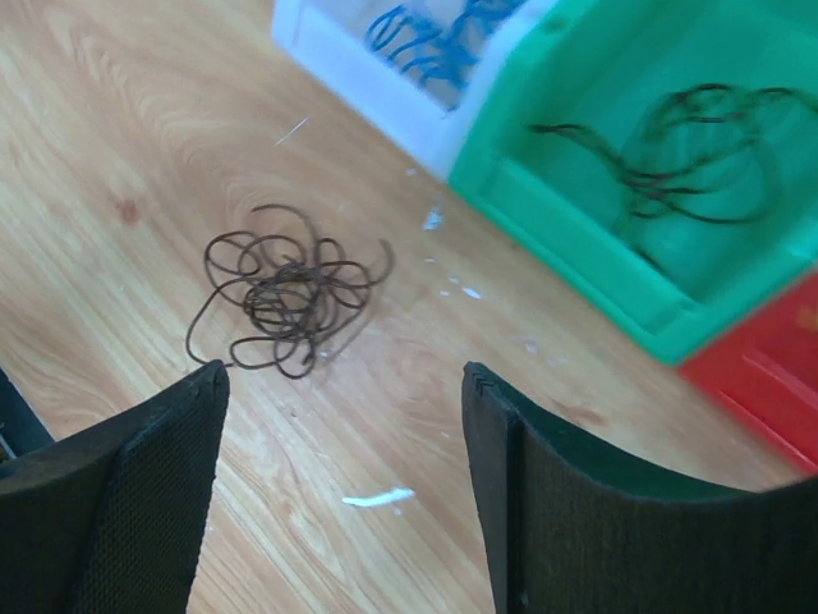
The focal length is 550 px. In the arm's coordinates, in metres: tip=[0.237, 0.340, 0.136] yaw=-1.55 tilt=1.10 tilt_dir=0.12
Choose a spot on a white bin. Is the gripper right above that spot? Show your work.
White bin: pixel (318, 26)
Where the gripper would land: (403, 398)
Gap right in the picture ≈ -0.031 m
Gap up in the picture ≈ 0.170 m
Picture right, in the arm's axes = (cos(yaw), sin(yaw)) = (cos(-1.55), sin(-1.55)) = (0.021, -1.000)
Picture up, in the arm's axes = (-sin(yaw), cos(yaw)) = (1.000, 0.021)
Move = gap right × picture right + gap up × picture up = -0.031 × (0.021, -1.000) + 0.170 × (1.000, 0.021) = (0.169, 0.035) m
Goal = tip + move = (0.237, 0.340) + (0.169, 0.035) = (0.406, 0.375) m
Length of the move = √(0.169² + 0.035²) = 0.173 m
Lined up (within 0.02 m)? 0.173 ≥ 0.02, so no
